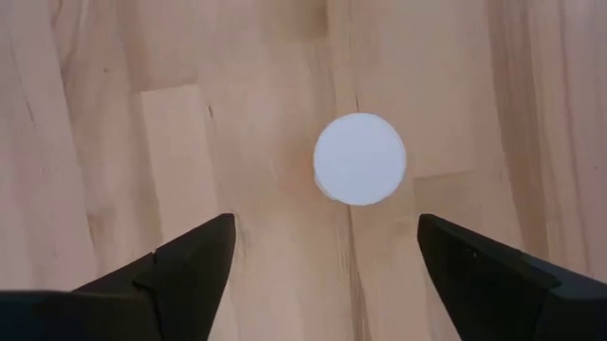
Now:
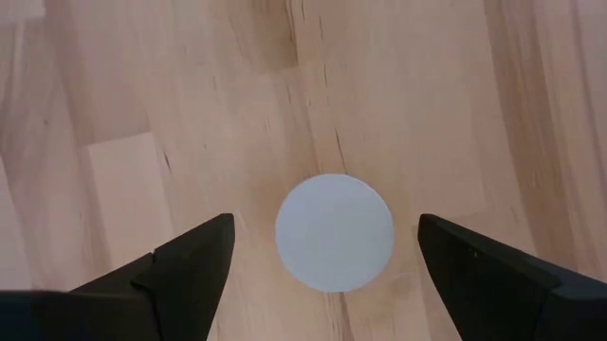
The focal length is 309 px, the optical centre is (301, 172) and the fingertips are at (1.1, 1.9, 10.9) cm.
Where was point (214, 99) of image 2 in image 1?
[255, 59]
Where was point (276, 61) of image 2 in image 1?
[309, 30]
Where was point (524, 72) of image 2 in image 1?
[514, 54]
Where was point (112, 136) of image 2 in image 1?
[163, 86]
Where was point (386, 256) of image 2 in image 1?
[392, 187]
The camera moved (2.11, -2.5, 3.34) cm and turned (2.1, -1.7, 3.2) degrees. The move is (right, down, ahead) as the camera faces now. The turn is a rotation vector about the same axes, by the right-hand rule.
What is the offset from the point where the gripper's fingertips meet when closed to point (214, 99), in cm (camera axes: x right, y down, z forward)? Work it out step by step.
In image 1: (255, 59)
Lens distortion: small
With the camera's turn undone = (255, 59) rotated by (-2.1, 1.7, -3.2) degrees = (259, 75)
Disparity in x = 259 - 214 = 45 px
Pixels from centre = 259 - 301 = -42 px
Depth = (focal length · move right - pixels from centre · move ahead) / disparity = (309 · 2.11 - (-42) · 3.34) / 45 = (651.99 - (-140.28)) / 45 = 792.27 / 45 = 17.6 cm
Right of the camera = (x - centre x) · depth / focal length = (214 - 301) · 17.6 / 309 = -5.0 cm
Down from the camera = (y - centre y) · depth / focal length = (99 - 172) · 17.6 / 309 = -4.2 cm
Offset = (right, down, depth) - fingertips = (-5.0, -4.2, 17.6) - (1.1, 1.9, 10.9) = (-6.1, -6.1, 6.7) cm
Between the fingers? no
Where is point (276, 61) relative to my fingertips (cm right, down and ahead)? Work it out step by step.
In image 1: (309, 30)
Lens distortion: small
With the camera's turn undone = (309, 30) rotated by (-2.1, 1.7, -3.2) degrees = (310, 43)
Disparity in x = 310 - 276 = 34 px
Pixels from centre = 310 - 301 = 9 px
Depth = (focal length · move right - pixels from centre · move ahead) / disparity = (309 · 2.11 - 9 · 3.34) / 34 = (651.99 - 30.06) / 34 = 621.93 / 34 = 18.3 cm
Right of the camera = (x - centre x) · depth / focal length = (276 - 301) · 18.3 / 309 = -1.5 cm
Down from the camera = (y - centre y) · depth / focal length = (61 - 172) · 18.3 / 309 = -6.6 cm
Offset = (right, down, depth) - fingertips = (-1.5, -6.6, 18.3) - (1.1, 1.9, 10.9) = (-2.6, -8.5, 7.4) cm
Between the fingers? no
